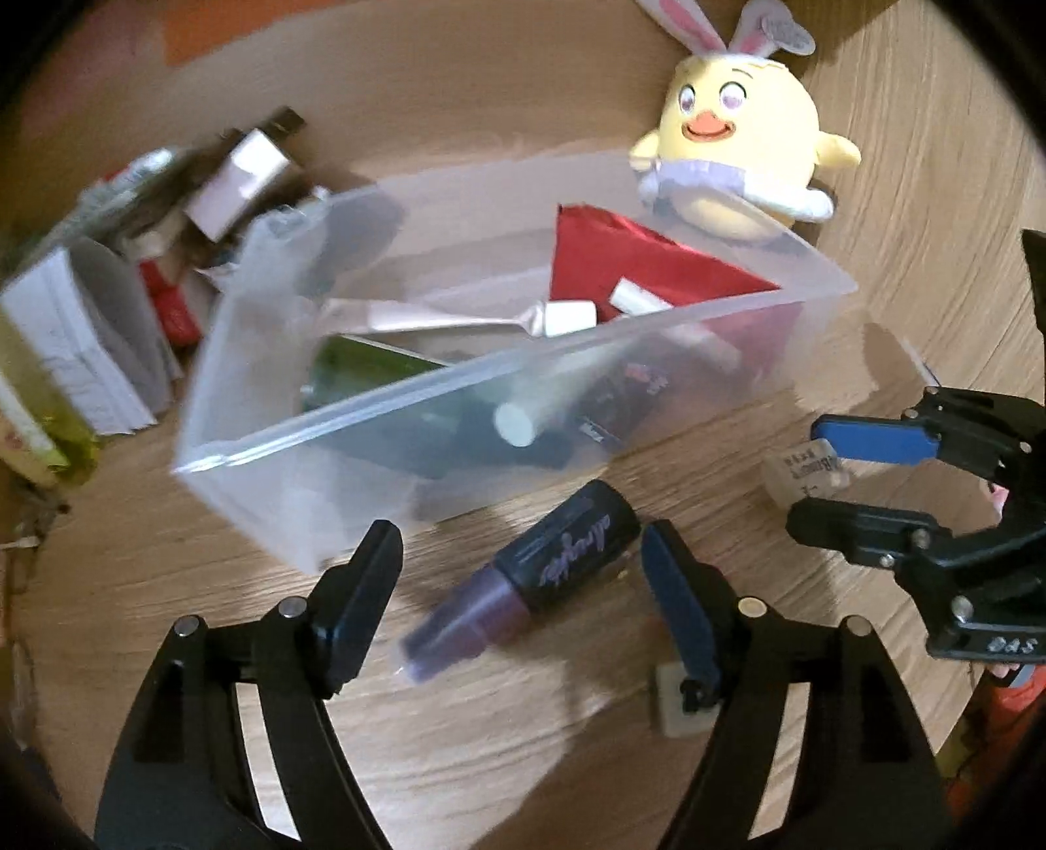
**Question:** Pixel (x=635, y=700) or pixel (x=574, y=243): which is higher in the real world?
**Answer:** pixel (x=574, y=243)

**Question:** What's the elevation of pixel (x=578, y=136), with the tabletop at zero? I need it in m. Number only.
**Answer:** 0.065

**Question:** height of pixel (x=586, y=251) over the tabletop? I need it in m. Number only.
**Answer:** 0.047

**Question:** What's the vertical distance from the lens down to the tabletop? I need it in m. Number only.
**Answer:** 0.139

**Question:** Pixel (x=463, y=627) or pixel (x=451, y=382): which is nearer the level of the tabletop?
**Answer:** pixel (x=463, y=627)

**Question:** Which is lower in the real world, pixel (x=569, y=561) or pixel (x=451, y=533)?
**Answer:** pixel (x=451, y=533)

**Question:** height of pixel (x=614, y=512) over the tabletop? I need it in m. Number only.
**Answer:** 0.024

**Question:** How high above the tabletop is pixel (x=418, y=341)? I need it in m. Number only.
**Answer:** 0.020

